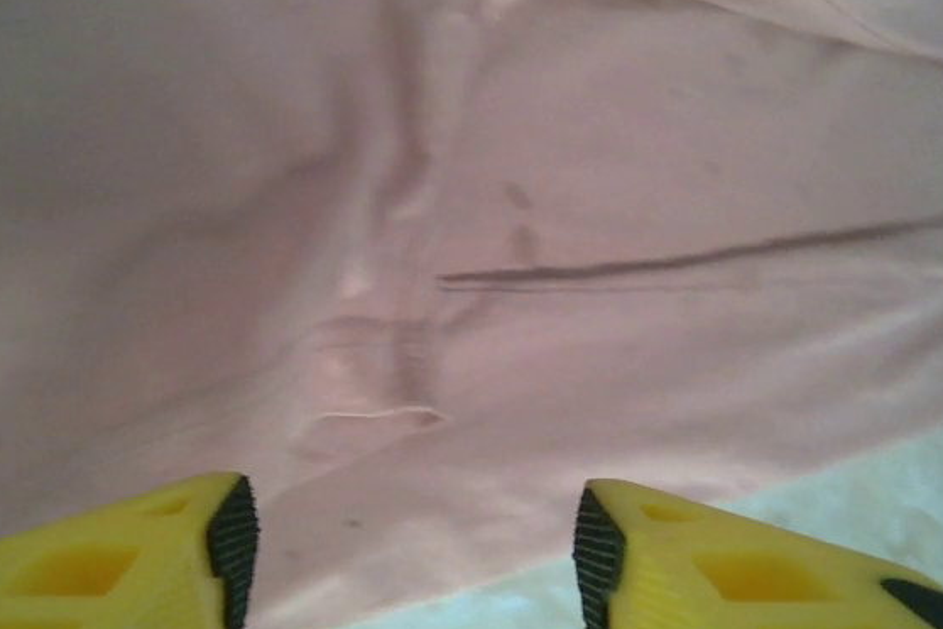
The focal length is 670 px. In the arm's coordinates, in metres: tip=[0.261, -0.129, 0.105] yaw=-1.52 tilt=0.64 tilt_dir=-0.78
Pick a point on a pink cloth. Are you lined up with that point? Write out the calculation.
Pink cloth: pixel (438, 191)
Where the gripper would land if lowered straight down: (249, 384)
Gap right in the picture ≈ 0.055 m
Gap up in the picture ≈ 0.051 m
Picture right, in the arm's axes = (cos(yaw), sin(yaw)) = (cos(-1.52), sin(-1.52)) = (0.051, -0.999)
Picture up, in the arm's axes = (-sin(yaw), cos(yaw)) = (0.999, 0.051)
Move = gap right × picture right + gap up × picture up = 0.055 × (0.051, -0.999) + 0.051 × (0.999, 0.051) = (0.054, -0.052) m
New position = tip + move = (0.261, -0.129) + (0.054, -0.052) = (0.315, -0.181) m
Length of the move = √(0.054² + (-0.052)²) = 0.075 m
Lined up (within 0.02 m)? 0.075 ≥ 0.02, so no
